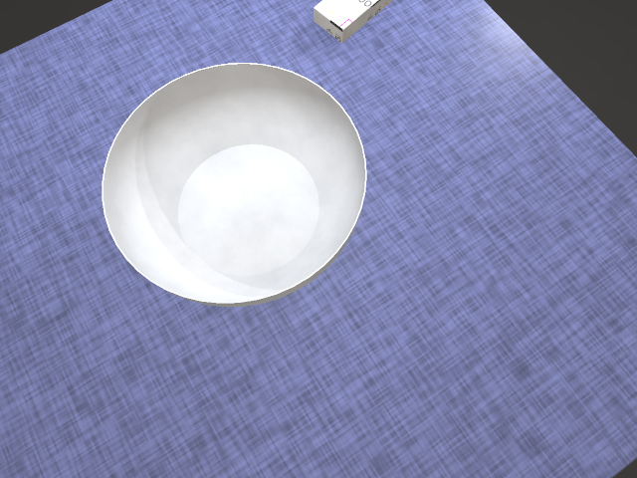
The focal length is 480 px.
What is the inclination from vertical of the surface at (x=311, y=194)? Roughly 90 degrees
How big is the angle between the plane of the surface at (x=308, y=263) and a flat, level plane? Roughly 45 degrees
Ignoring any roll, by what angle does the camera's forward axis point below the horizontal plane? Roughly 71 degrees
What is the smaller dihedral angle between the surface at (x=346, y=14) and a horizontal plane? Roughly 0 degrees
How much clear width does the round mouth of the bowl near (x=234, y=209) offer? Roughly 257mm
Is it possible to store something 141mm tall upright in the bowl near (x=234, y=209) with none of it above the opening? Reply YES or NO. NO
